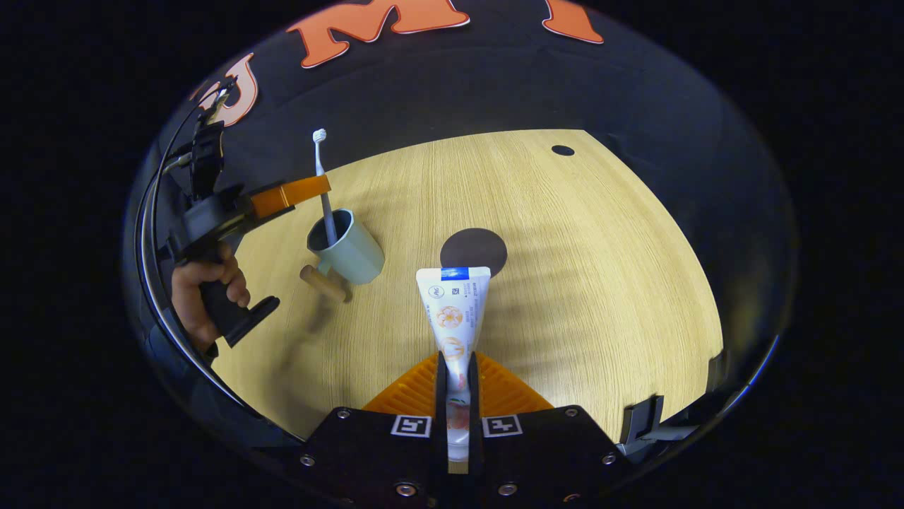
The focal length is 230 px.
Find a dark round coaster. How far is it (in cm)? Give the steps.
Position in the image: (475, 246)
Edges: (444, 244), (506, 256)
Span in the image = √((506 - 444)² + (256 - 244)²) = 63 px
Physical span ≈ 8.3 cm
Depth = focal length × physical span / span in the image = 230 × 8.3 / 63 = 30.3 cm
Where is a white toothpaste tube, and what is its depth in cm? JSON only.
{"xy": [453, 287], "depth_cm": 11.7}
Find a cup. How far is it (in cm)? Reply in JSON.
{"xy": [353, 256], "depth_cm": 24.6}
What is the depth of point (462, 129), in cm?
49.5
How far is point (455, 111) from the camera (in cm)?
44.2
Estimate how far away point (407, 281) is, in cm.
27.7
